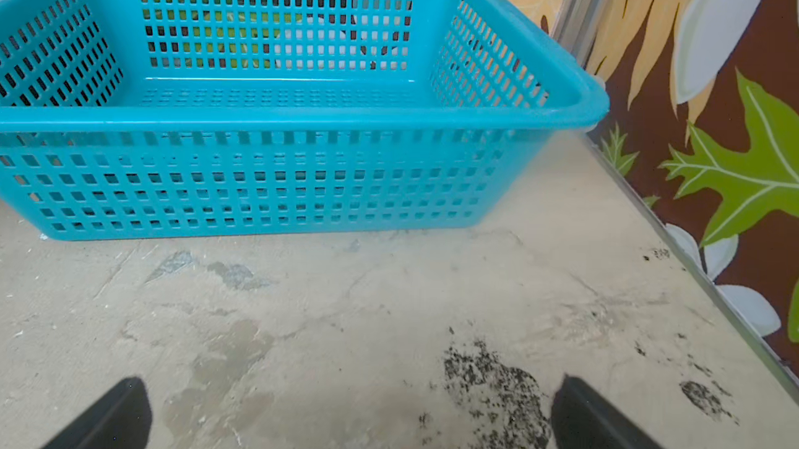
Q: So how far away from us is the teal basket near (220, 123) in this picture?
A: approx. 180 mm
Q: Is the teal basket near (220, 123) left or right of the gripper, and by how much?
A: 57 mm to the left
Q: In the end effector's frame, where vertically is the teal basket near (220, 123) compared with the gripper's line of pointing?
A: 22 mm up
